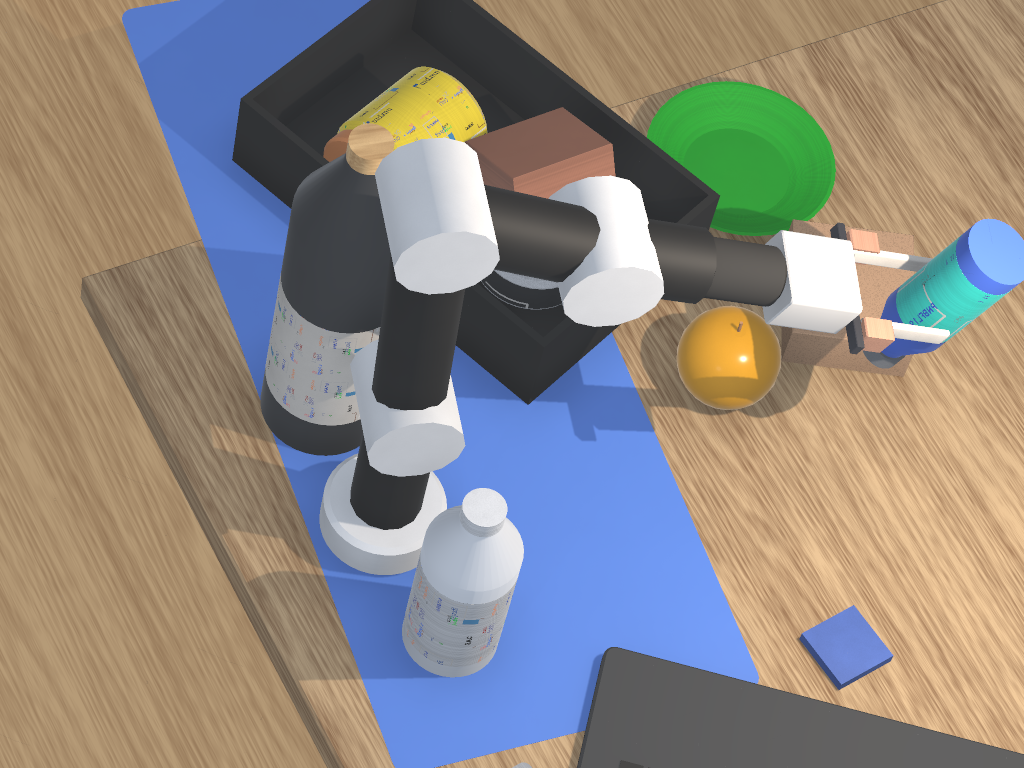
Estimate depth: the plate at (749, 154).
Approximately 2.72 meters
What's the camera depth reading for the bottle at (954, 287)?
Approximately 2.32 meters
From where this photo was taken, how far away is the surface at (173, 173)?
Approximately 3.50 meters
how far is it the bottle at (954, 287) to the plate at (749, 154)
Approximately 0.42 meters
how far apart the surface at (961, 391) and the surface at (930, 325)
Approximately 0.28 meters
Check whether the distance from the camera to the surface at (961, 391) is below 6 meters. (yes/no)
Yes
